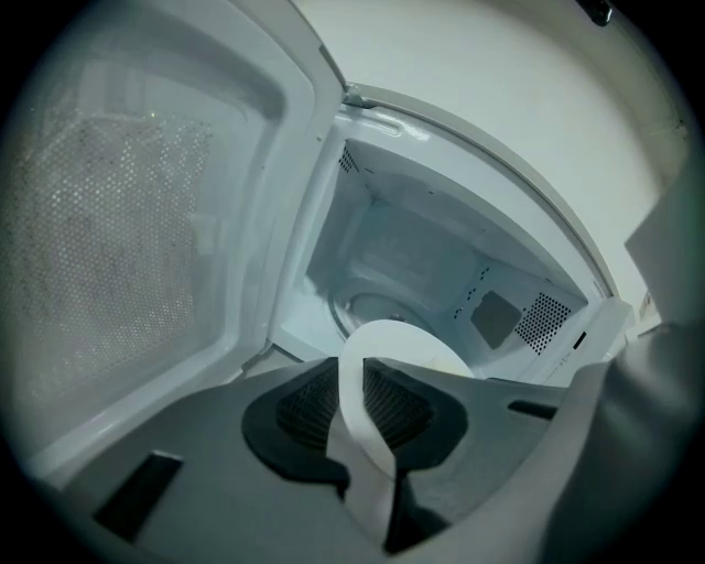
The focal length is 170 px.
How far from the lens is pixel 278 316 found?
0.509 feet

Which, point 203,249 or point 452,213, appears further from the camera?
point 452,213

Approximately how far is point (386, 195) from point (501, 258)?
24.6cm

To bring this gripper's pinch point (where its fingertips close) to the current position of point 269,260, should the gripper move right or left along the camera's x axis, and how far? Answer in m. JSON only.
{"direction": "left", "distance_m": 0.067}

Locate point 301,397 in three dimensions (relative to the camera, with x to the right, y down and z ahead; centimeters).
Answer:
(-2.2, 5.0, 6.0)

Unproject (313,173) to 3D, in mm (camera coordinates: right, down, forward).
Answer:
(-27, -74, 102)

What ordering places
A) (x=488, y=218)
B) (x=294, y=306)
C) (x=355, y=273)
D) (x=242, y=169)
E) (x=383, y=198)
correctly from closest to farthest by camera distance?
(x=242, y=169) < (x=488, y=218) < (x=294, y=306) < (x=383, y=198) < (x=355, y=273)

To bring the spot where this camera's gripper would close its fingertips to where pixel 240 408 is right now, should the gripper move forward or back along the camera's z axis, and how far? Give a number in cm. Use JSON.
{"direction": "back", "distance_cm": 6.7}

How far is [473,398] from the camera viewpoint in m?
0.046

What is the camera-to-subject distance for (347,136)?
0.318ft

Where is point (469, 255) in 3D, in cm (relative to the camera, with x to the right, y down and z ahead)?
(26.5, -5.6, 32.8)

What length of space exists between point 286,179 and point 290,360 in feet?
0.615

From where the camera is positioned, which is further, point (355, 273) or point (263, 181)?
point (355, 273)

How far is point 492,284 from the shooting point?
10.45 inches

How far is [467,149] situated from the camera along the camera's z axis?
81mm

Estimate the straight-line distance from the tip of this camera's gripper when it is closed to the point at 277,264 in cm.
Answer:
9.3

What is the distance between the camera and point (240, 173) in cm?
6.3

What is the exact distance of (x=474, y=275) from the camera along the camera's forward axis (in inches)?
13.22

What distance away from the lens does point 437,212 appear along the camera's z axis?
261 millimetres

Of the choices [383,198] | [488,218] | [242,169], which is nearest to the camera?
[242,169]

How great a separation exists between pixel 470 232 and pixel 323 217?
10.87 inches

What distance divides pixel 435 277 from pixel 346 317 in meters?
0.259

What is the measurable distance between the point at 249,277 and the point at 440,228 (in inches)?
13.65

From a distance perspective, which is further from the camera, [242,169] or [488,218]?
[488,218]

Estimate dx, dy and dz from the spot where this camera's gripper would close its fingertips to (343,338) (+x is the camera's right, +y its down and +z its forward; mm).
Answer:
(-18, 12, 70)

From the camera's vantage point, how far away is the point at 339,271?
34.6cm
